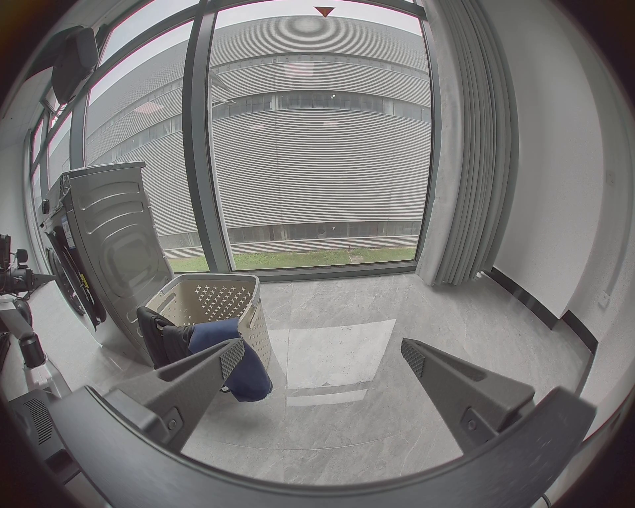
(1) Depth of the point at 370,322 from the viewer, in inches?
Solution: Estimated at 31.7 in.
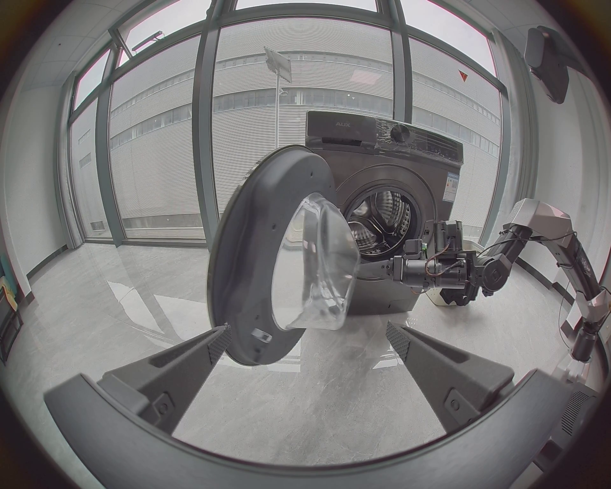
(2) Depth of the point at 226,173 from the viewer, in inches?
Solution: Estimated at 46.3 in.
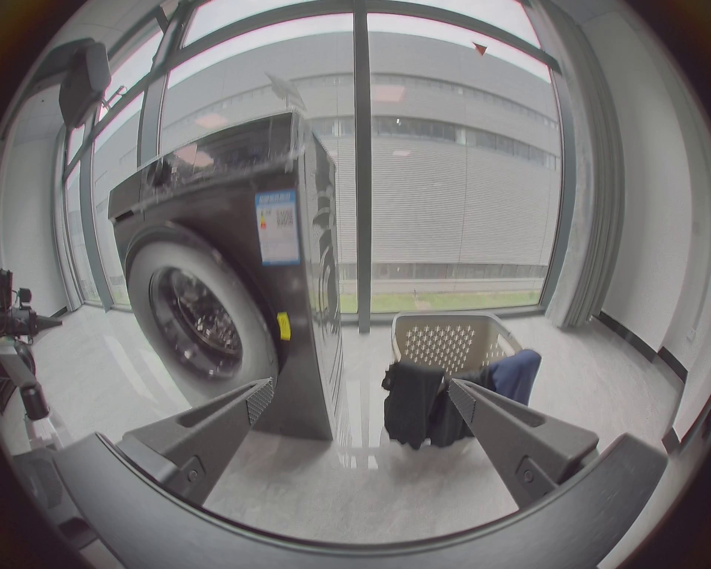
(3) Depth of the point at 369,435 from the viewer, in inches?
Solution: Estimated at 21.7 in.
